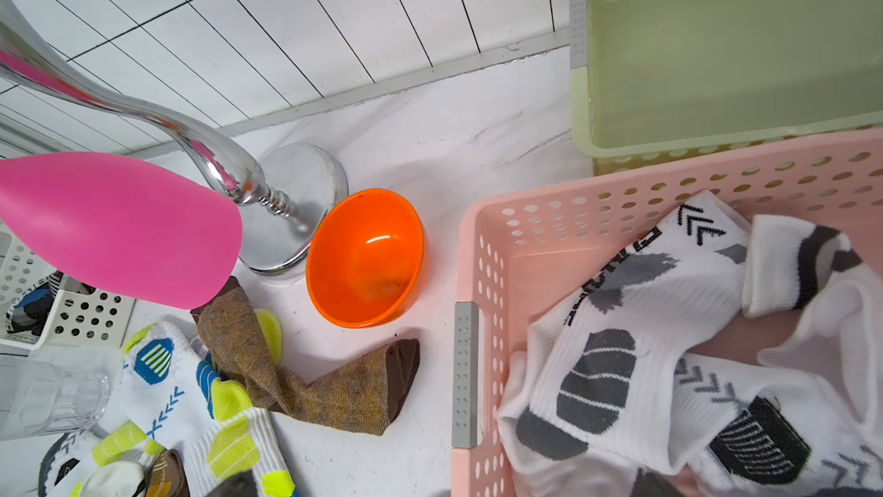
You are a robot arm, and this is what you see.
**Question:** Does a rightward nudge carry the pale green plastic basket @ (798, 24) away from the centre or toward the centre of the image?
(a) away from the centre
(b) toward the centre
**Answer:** (a)

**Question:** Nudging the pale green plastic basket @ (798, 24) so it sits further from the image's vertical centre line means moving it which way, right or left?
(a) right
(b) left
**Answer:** (a)

